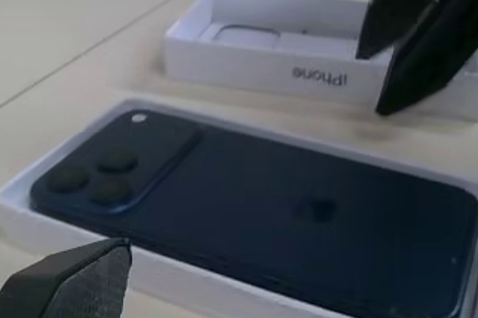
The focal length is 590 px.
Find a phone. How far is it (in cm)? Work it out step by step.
Position in the image: (355, 239)
Endpoints: (64, 159), (471, 270)
Span in pixels = sqrt((471 - 64)**2 + (270 - 159)**2) = 422 px
Actual span ~ 15.8 cm
Distance from the camera = focal length * actual span / span in pixels = 590 * 15.8 / 422 = 22.1 cm
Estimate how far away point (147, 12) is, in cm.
42.6
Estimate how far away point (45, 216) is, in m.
0.21
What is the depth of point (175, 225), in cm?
20.5
